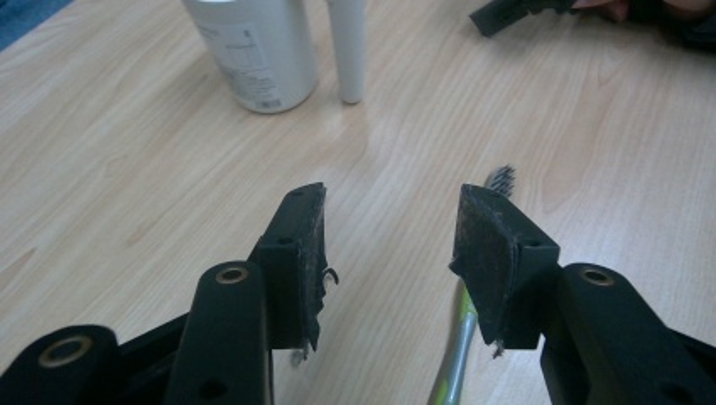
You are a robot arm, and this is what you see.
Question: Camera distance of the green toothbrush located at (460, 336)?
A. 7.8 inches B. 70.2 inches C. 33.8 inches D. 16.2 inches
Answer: A

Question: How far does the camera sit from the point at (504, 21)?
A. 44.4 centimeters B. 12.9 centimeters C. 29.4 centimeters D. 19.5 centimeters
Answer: C

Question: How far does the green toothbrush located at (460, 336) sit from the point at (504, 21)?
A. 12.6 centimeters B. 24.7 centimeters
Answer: B

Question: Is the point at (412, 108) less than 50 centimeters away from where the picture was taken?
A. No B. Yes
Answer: B

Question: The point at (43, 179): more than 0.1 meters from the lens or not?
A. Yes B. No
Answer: A

